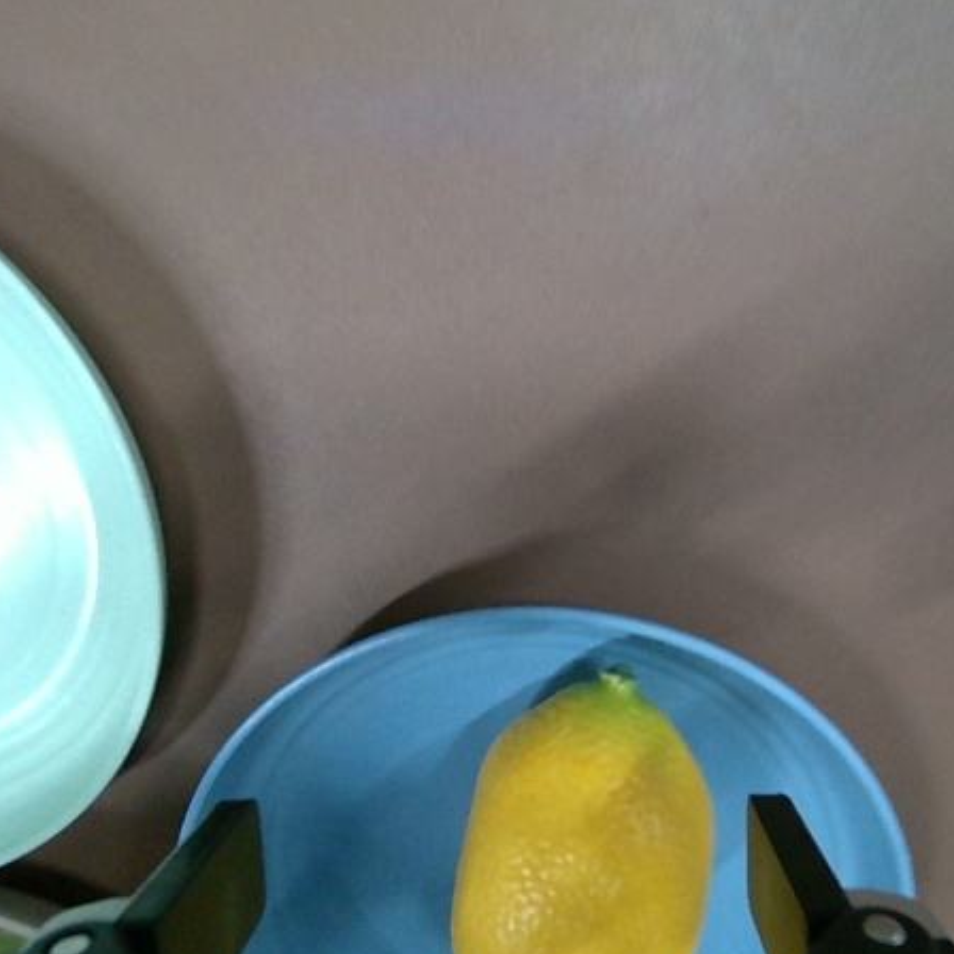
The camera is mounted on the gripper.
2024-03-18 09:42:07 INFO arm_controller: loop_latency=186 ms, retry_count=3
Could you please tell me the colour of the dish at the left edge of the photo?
Pale mint green

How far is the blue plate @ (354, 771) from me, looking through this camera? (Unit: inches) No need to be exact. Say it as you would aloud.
nine inches

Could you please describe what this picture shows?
A yellow lemon with a greenish tip sits on a blue plate between two dark gripper fingers, with part of a pale green dish visible to the left.

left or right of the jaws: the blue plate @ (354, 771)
left

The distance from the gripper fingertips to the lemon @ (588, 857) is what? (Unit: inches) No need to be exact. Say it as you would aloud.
one inch

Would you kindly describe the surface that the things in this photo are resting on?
They are resting on a plain, brownish-grey surface with soft shadows across it.

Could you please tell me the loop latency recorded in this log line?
186 ms

